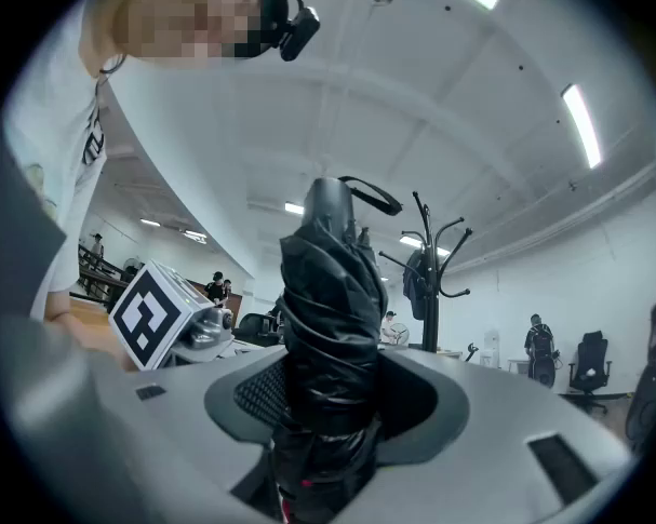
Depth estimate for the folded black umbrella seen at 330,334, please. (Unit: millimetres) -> about 84 millimetres
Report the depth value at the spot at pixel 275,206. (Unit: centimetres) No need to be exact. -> about 395 centimetres
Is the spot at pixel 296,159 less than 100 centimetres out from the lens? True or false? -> false
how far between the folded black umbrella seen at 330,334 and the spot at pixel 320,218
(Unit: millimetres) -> about 69 millimetres
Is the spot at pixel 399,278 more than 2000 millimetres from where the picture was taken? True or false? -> true
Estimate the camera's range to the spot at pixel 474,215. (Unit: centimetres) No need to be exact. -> about 286 centimetres
